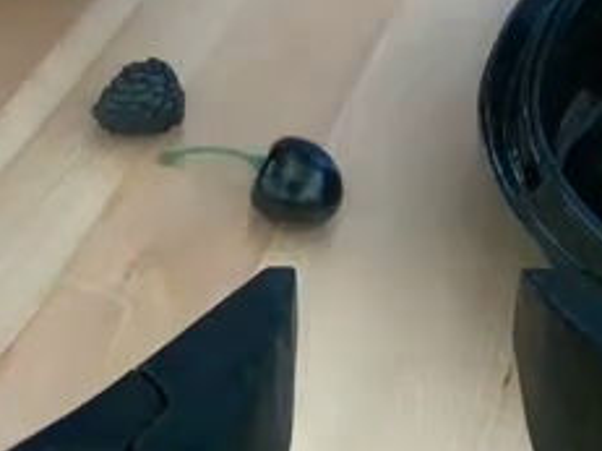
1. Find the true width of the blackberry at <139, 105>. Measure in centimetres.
roughly 2.5 centimetres
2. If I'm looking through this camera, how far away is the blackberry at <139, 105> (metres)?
roughly 0.248 metres
